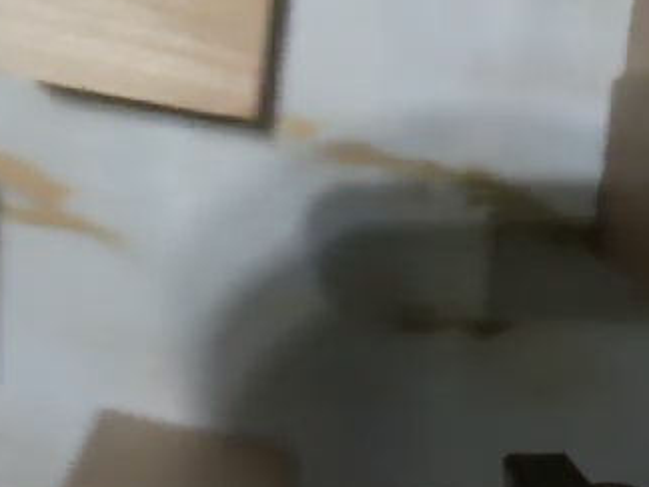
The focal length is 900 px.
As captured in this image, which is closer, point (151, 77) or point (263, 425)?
point (151, 77)

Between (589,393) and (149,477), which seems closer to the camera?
(149,477)

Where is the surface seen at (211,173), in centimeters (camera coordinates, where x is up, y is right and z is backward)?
(2.1, -3.3, -27.2)

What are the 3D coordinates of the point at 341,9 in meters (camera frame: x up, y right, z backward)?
(0.068, 0.005, -0.266)

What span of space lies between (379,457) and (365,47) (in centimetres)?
13.1

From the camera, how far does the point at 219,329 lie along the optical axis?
0.922 ft

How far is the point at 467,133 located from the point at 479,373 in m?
0.08

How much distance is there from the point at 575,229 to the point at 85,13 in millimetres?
163

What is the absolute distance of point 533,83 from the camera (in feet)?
0.91

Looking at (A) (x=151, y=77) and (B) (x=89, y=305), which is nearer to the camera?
(A) (x=151, y=77)

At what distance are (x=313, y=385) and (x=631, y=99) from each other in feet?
0.43

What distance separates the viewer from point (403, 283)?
0.932 feet

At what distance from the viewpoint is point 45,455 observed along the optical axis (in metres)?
0.28

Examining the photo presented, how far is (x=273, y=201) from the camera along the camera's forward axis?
0.28m

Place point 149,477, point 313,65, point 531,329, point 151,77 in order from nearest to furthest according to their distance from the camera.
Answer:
point 151,77
point 149,477
point 313,65
point 531,329

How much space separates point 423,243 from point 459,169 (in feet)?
0.08

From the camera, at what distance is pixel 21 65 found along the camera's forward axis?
20.5 centimetres

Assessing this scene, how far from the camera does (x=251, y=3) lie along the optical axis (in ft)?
0.68

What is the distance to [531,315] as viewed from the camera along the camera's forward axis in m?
0.29

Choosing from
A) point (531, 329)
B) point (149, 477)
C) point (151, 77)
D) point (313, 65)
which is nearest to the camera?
point (151, 77)

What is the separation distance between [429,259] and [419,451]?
65mm

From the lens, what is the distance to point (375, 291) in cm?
28.4

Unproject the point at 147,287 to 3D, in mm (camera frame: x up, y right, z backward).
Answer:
(-13, -53, -276)
